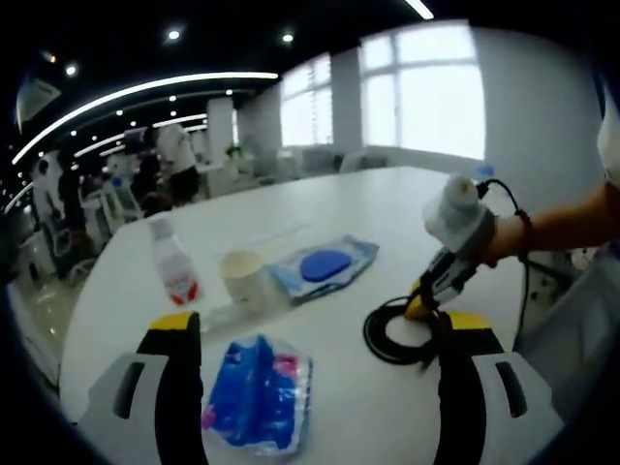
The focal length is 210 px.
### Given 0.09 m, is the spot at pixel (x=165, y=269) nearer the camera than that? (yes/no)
no

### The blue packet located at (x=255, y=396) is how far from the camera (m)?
0.13 m

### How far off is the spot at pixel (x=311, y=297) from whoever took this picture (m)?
0.32 m

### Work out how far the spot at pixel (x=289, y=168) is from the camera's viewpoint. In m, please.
2.87 m

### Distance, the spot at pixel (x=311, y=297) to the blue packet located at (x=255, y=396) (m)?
0.19 m

